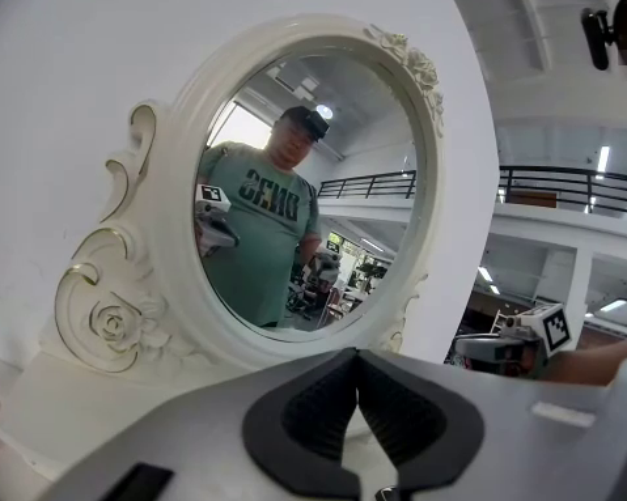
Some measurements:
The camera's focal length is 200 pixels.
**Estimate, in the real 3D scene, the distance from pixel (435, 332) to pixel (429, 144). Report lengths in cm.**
70.1 centimetres

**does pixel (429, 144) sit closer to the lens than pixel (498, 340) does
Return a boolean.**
false

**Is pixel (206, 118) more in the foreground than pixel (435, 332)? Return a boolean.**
true

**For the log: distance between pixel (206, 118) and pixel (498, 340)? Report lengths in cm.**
47.2 centimetres

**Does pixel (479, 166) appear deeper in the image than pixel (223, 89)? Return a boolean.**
true

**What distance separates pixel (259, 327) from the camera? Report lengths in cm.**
30.8 centimetres

